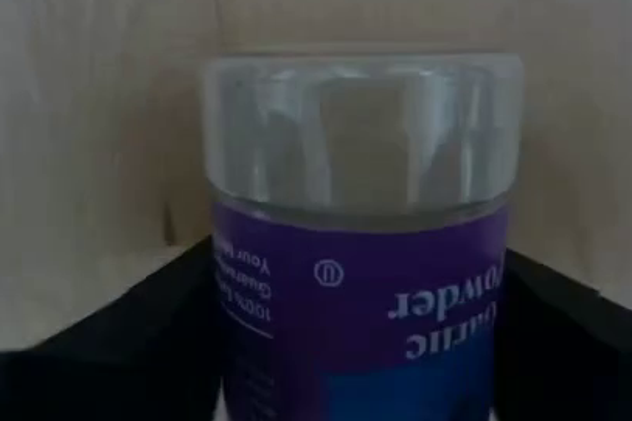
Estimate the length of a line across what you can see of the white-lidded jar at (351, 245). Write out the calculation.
Real size ≈ 4.3 cm
Edge pixels: (216, 245), (503, 245)
Apparent size = 503 − 216 = 287 px
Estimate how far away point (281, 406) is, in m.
0.07
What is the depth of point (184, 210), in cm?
10.9
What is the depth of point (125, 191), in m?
0.11
